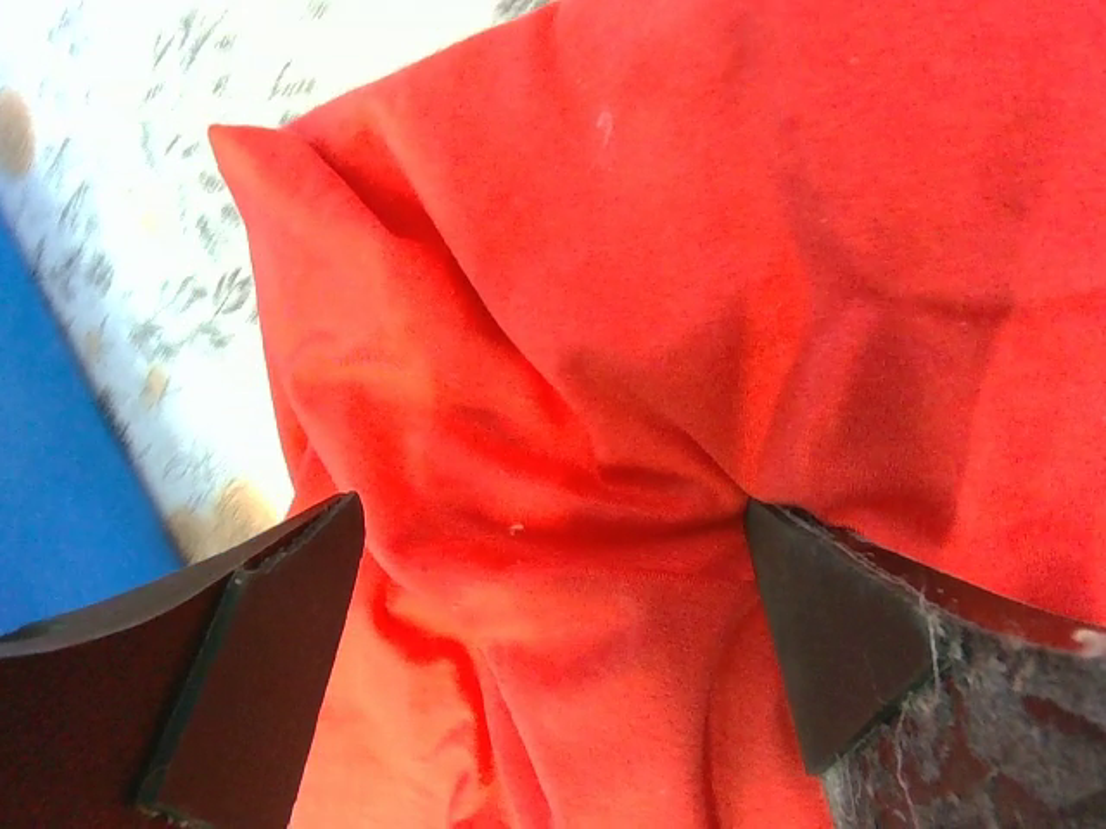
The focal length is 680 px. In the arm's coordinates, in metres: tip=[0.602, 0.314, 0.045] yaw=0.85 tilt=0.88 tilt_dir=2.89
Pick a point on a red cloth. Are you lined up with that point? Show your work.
Red cloth: at (619, 268)
Spot straight below the gripper: (569, 500)
Error right in the image ≈ 0.012 m
Error up in the image ≈ 0.052 m
Image right, in the arm's axes = (cos(yaw), sin(yaw)) = (cos(0.85), sin(0.85)) = (0.660, 0.751)
Image up, in the arm's axes = (-sin(yaw), cos(yaw)) = (-0.751, 0.660)
Move = error right × image right + error up × image up = 0.012 × (0.660, 0.751) + 0.052 × (-0.751, 0.660) = (-0.031, 0.043) m
Goal = tip + move = (0.602, 0.314) + (-0.031, 0.043) = (0.571, 0.357) m
Distance to move = √((-0.031)² + 0.043²) = 0.053 m
Lined up (within 0.02 m)? 0.053 ≥ 0.02, so no
